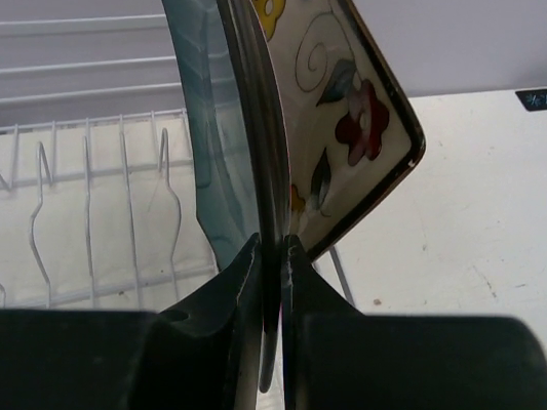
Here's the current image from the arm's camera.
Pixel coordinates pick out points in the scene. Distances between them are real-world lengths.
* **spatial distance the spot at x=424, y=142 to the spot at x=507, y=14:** 14 in
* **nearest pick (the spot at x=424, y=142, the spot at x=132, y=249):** the spot at x=424, y=142
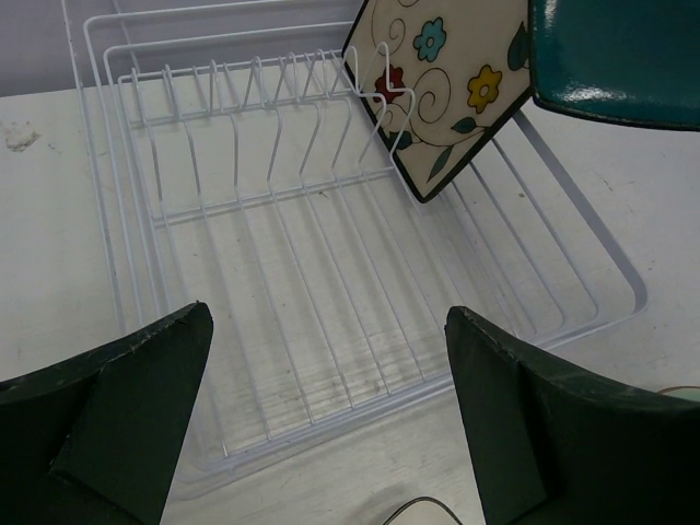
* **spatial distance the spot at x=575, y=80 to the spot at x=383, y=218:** 8 in
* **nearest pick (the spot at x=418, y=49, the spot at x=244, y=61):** the spot at x=418, y=49
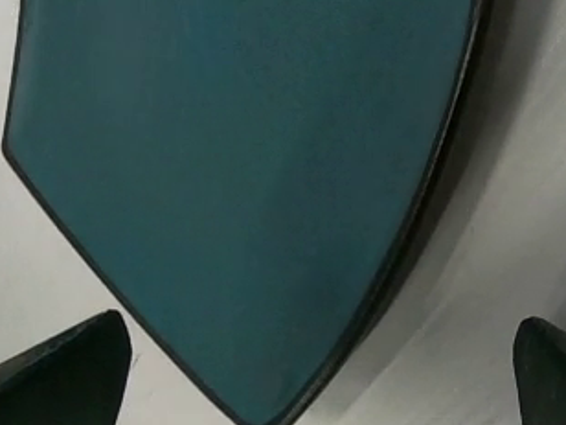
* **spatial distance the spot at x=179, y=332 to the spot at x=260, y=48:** 3 in
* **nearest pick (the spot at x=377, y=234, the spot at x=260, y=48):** the spot at x=377, y=234
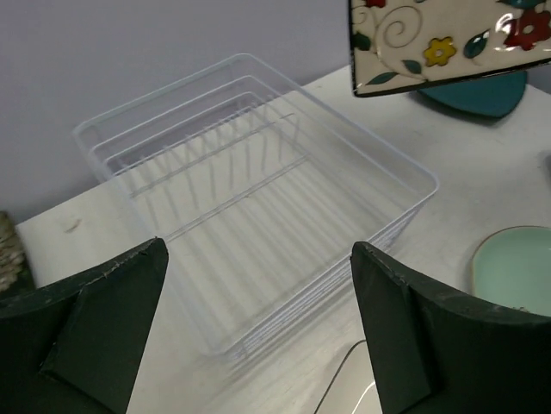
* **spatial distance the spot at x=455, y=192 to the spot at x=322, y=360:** 13 in
